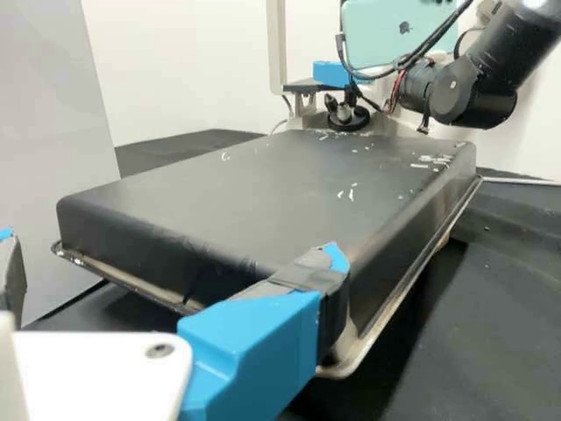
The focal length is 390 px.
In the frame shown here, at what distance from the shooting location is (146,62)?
98.7cm

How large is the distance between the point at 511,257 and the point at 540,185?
0.24 metres

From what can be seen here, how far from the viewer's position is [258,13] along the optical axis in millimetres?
889

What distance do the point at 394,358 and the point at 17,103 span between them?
13.04 inches

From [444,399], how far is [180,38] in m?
1.01

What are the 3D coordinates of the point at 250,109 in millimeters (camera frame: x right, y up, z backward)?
(-70, 261, -993)

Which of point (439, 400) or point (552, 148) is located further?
point (552, 148)

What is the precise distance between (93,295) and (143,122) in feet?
2.42

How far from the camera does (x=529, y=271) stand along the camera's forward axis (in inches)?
15.00

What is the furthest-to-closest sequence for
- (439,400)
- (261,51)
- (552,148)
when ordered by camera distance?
(261,51) → (552,148) → (439,400)

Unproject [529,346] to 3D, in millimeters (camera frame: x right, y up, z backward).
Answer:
(185, -98, -292)

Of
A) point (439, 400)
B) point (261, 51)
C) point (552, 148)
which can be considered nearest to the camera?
point (439, 400)

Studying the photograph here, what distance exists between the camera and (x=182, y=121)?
1.08 m

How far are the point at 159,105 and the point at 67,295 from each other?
77.6cm

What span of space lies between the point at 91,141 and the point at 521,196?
543 mm

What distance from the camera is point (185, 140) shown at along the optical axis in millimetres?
1011

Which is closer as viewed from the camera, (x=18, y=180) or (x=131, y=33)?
(x=18, y=180)

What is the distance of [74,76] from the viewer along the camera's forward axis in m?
0.33

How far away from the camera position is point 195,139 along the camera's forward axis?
1.01m

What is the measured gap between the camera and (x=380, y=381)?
10.64 inches

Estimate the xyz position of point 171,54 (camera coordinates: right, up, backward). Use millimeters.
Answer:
(-273, 403, -1012)

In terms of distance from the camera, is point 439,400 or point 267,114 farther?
point 267,114

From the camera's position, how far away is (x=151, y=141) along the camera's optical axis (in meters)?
1.03
